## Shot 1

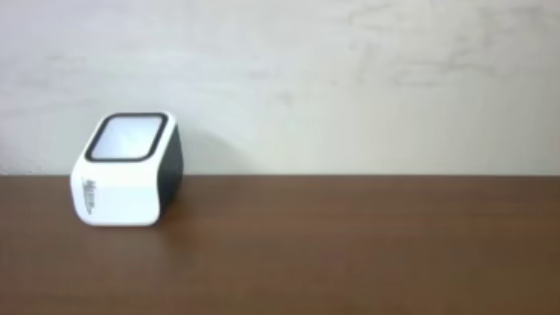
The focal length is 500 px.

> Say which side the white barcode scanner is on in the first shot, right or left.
left
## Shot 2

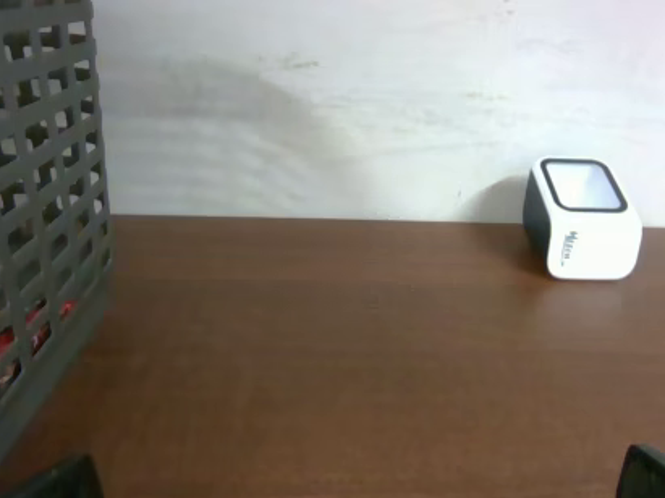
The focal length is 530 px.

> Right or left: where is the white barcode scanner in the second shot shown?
right
